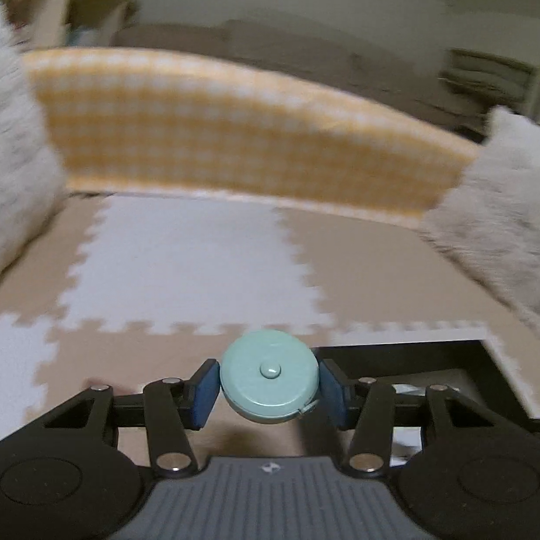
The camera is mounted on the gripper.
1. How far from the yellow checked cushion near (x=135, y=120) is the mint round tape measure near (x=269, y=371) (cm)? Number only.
44.0
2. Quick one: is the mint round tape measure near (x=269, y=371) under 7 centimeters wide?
Yes
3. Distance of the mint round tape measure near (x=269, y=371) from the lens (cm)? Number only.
13.5
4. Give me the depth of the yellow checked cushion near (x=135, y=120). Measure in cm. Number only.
40.6
